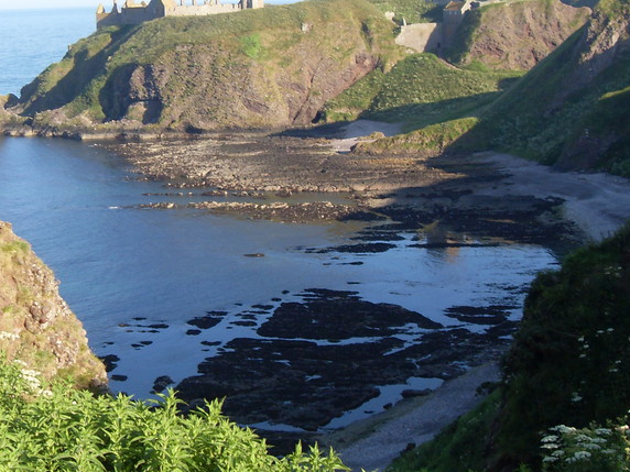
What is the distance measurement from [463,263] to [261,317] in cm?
1426

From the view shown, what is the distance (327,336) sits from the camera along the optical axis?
40512 mm

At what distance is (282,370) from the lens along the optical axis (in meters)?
36.5

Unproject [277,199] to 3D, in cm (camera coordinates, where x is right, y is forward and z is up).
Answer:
(-293, 7097, 282)

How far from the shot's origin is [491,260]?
174ft

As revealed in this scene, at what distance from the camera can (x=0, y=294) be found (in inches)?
973

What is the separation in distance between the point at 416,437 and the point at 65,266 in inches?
1225

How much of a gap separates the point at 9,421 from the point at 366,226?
53.4m

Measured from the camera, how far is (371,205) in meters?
68.1

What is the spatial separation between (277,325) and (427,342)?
23.3ft

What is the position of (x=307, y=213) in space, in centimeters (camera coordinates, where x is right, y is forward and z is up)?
(-51, 6556, 158)

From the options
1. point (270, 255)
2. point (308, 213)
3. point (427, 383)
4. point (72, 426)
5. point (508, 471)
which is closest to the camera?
point (72, 426)

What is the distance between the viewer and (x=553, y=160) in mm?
78160

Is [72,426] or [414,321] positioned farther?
[414,321]

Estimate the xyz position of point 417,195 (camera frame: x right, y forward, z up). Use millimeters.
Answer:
(7970, 70937, 3159)

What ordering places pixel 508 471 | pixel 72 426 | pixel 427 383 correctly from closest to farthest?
pixel 72 426 → pixel 508 471 → pixel 427 383

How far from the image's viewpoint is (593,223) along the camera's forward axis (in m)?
58.5

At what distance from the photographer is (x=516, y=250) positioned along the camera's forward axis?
55.0 m

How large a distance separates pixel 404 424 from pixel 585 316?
916 cm

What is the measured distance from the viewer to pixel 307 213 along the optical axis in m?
65.6

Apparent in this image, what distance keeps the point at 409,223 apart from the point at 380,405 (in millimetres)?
30197

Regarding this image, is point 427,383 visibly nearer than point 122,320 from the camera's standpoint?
Yes
